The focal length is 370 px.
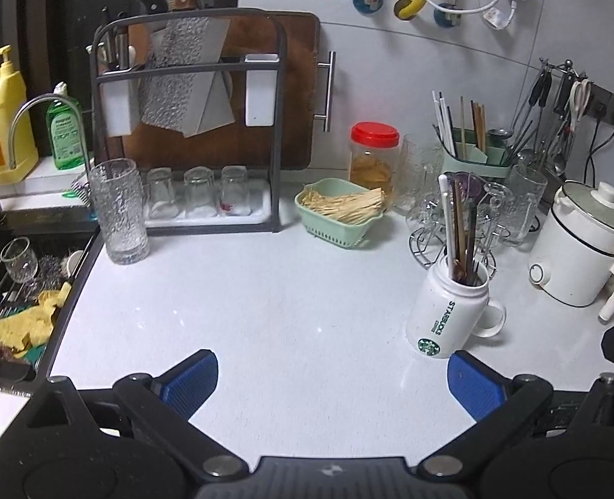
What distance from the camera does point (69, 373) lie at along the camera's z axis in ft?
1.288

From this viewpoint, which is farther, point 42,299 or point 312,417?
point 42,299

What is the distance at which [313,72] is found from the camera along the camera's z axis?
0.615 meters

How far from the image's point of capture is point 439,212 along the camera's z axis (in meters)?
0.615

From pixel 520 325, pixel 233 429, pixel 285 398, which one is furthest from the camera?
pixel 520 325

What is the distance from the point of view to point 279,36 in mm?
463

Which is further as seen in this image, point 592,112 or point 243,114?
point 592,112

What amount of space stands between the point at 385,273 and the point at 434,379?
0.674ft

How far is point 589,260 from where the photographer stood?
49.6 centimetres

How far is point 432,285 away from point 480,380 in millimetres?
329

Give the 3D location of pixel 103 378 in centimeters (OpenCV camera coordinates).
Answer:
(-25.5, 15.5, 39.6)

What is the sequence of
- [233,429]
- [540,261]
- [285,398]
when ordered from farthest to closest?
[540,261] > [285,398] > [233,429]

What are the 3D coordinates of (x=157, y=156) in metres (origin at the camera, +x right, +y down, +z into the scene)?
(-0.275, -0.170, 0.636)

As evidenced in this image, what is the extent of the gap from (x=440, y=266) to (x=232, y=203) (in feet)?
1.294

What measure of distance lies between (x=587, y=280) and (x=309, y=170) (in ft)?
1.936

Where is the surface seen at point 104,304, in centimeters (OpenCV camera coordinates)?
(-29.9, 7.6, 49.2)

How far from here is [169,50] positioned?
46.0cm

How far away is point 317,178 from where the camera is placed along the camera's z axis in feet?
2.614

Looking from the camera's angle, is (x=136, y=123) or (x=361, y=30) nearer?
(x=136, y=123)

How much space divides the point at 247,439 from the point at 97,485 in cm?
35.4

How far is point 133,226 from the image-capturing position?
552 millimetres

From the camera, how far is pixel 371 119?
71.9 cm

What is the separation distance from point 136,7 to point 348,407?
2.020 ft
